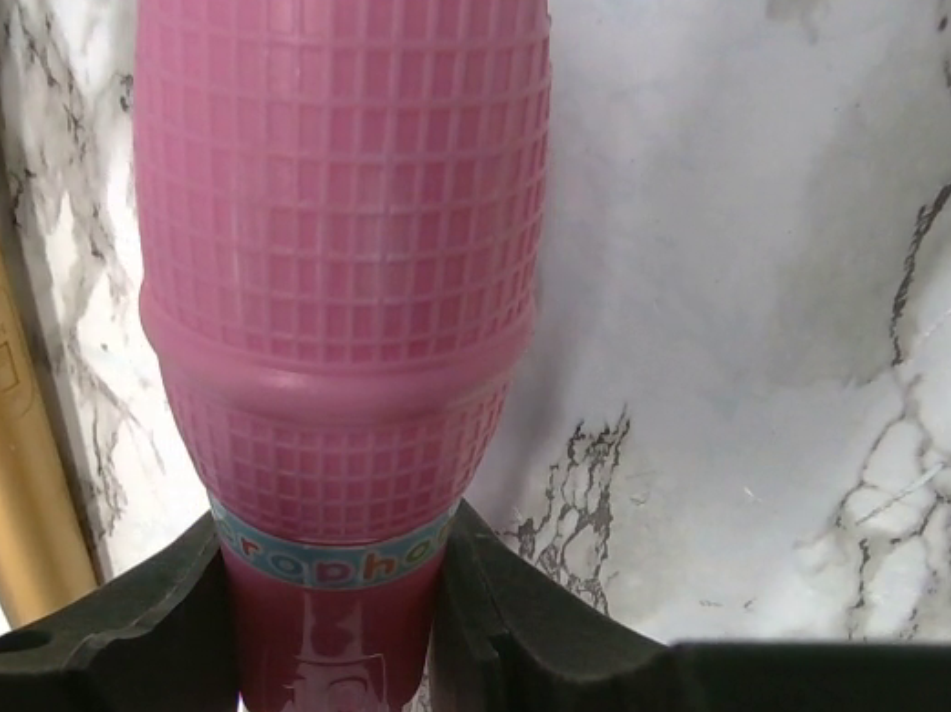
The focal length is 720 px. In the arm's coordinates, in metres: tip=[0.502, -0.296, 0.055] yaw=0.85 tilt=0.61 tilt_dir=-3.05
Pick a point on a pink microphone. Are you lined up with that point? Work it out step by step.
Pink microphone: at (344, 128)
Going straight down, the gripper lands at: (409, 446)
Gap right in the picture ≈ 0.030 m (measured parallel to the ground, though from here the point appears left of the landing spot)
Gap up in the picture ≈ 0.078 m
Picture right, in the arm's axes = (cos(yaw), sin(yaw)) = (cos(0.85), sin(0.85)) = (0.660, 0.751)
Picture up, in the arm's axes = (-sin(yaw), cos(yaw)) = (-0.751, 0.660)
Move = gap right * picture right + gap up * picture up = 0.030 * (0.660, 0.751) + 0.078 * (-0.751, 0.660) = (-0.039, 0.074) m
Target = tip + move = (0.502, -0.296) + (-0.039, 0.074) = (0.463, -0.222) m
Length of the move = sqrt((-0.039)^2 + 0.074^2) = 0.084 m
Lined up (within 0.02 m)? 0.084 >= 0.02, so no
